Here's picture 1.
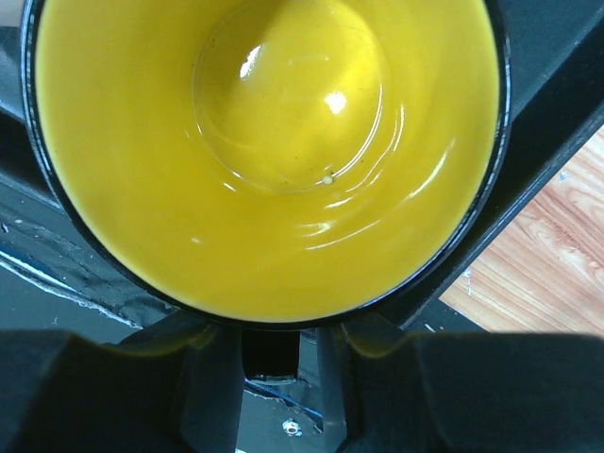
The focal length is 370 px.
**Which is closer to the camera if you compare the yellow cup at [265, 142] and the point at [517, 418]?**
The point at [517, 418] sits closer.

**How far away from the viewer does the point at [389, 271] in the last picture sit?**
It's roughly 8.7cm from the lens.

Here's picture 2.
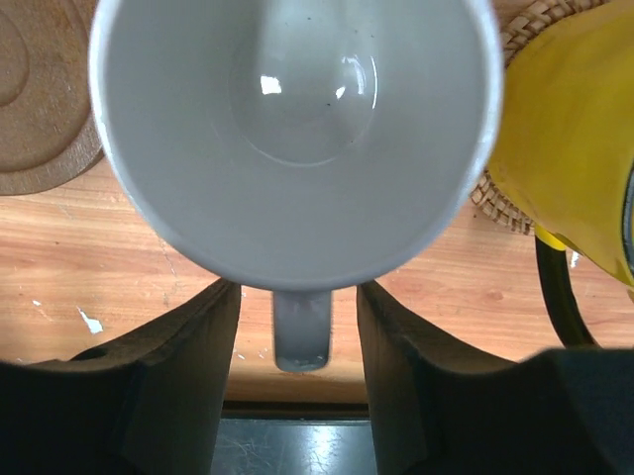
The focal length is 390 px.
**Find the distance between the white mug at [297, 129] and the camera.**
15.0cm or so.

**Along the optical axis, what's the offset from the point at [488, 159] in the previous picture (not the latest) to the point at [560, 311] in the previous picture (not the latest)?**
Around 10.7cm, I think.

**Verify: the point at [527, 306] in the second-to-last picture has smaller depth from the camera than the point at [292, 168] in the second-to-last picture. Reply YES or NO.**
NO.

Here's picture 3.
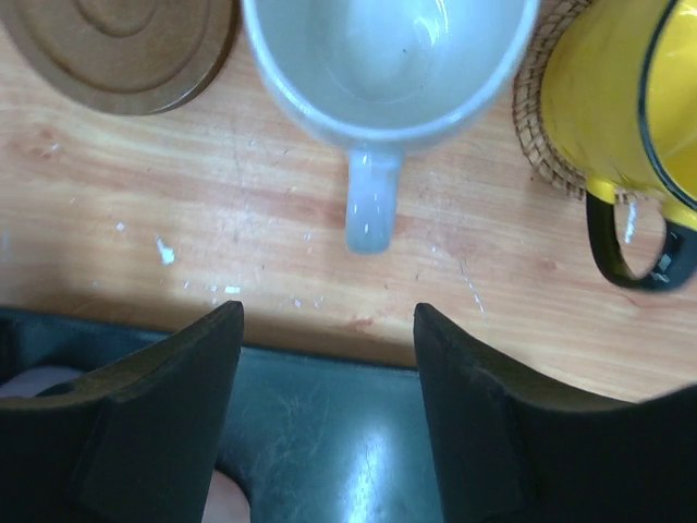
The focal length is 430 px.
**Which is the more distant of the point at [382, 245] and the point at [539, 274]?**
The point at [539, 274] is further.

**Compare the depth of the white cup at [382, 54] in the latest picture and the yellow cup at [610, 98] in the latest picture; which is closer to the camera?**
Going with the yellow cup.

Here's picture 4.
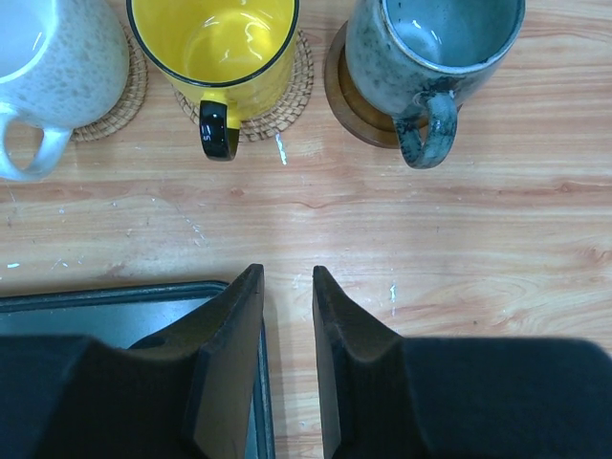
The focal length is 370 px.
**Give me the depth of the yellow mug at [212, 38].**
The depth is 26.8cm.

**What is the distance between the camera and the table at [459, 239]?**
Maybe 29.3cm.

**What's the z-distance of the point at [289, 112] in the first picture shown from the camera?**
Approximately 12.8cm.

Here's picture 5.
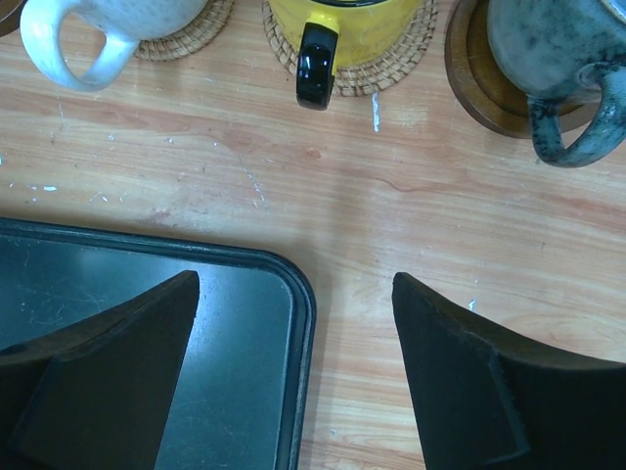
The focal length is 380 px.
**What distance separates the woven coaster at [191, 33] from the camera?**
Estimated at 23.3cm.

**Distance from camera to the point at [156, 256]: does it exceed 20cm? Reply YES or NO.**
YES.

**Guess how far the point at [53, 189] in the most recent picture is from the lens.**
Its depth is about 25.1cm.

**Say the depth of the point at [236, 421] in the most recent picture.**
Around 25.8cm.

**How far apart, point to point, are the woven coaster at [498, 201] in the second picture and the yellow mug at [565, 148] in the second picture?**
Around 7.4cm, point to point.

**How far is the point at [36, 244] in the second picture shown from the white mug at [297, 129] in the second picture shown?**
I get 13.6cm.

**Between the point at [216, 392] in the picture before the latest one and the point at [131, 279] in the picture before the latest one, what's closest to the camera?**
It's the point at [216, 392] in the picture before the latest one.

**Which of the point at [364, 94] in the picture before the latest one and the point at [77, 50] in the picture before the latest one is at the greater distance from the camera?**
The point at [364, 94] in the picture before the latest one is deeper.

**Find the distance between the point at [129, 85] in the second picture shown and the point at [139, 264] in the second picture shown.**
roughly 12.5cm

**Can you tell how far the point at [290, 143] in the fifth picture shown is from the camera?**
Estimated at 24.3cm.

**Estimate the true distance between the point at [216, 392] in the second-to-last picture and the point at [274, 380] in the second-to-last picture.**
It comes to 23.4cm.

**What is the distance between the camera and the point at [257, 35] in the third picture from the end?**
Around 11.7cm.

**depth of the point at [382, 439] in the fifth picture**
It's roughly 25.7cm from the lens.

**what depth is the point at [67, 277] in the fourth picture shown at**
Roughly 27.9cm from the viewpoint.

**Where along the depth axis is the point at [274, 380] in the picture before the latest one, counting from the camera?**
Estimated at 28.8cm.

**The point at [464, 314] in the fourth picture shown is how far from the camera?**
Estimated at 29.4cm.

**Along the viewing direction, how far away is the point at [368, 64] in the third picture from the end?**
19.5cm.

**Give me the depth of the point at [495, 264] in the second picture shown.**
Its depth is about 19.6cm.

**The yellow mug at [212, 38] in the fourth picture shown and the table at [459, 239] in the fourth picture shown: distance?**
The distance is about 24.1cm.

